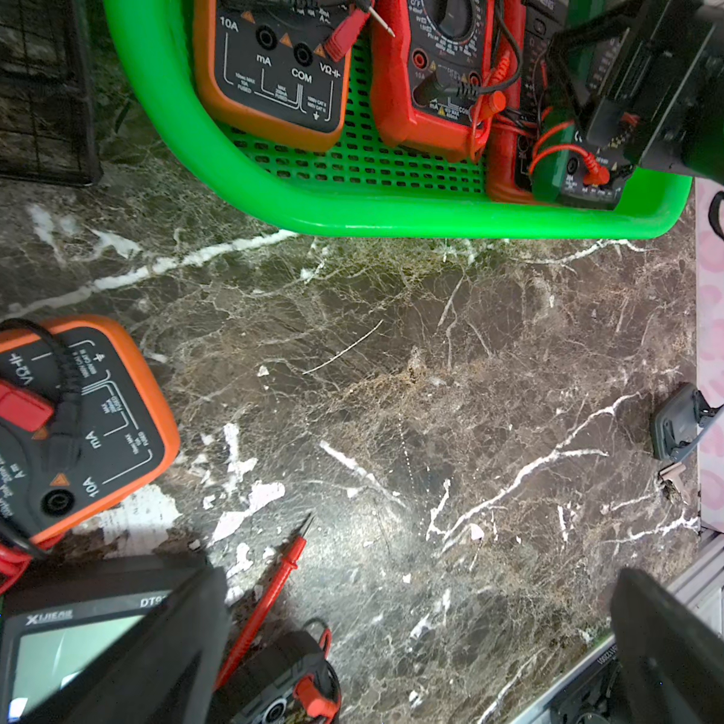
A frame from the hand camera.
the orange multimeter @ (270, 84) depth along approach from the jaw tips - 17.9 centimeters
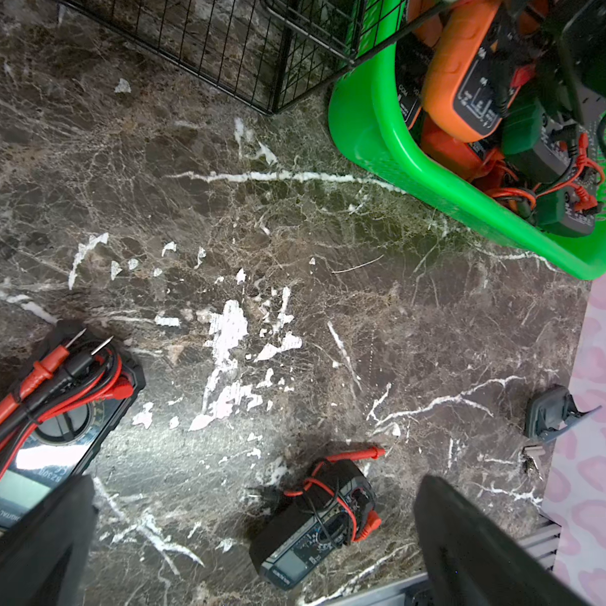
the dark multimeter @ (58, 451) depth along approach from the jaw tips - 8.5 centimeters
